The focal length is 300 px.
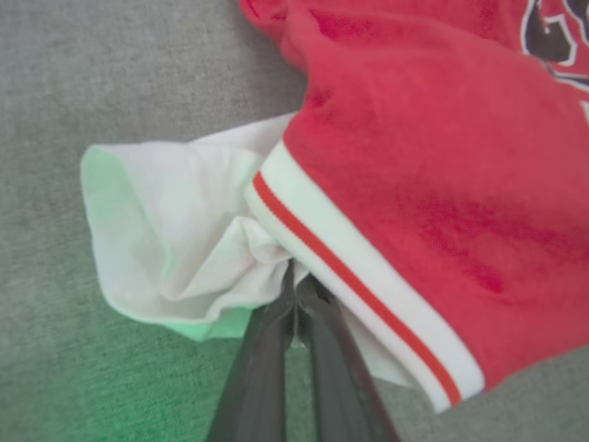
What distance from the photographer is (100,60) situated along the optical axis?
0.321ft

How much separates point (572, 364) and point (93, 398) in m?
0.190

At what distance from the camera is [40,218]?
3.46 inches

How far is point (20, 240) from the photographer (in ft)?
0.283

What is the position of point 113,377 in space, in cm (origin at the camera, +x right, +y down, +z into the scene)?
(-5.4, 4.7, 8.6)

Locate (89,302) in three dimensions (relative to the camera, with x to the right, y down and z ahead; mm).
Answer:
(-62, 25, 88)

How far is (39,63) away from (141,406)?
117 mm

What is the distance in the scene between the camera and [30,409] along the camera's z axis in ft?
0.267

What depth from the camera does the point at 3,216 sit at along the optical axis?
0.086 meters

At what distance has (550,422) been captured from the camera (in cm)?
12.4

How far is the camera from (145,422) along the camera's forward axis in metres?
0.086

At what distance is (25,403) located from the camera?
0.267 ft

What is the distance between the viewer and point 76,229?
0.293 feet

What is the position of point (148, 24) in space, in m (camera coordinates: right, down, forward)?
(-0.054, -0.072, 0.103)

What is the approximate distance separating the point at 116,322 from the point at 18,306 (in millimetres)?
29

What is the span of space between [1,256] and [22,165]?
1.14 inches

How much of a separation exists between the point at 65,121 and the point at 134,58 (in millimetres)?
32

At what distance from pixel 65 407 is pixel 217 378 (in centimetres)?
4.4
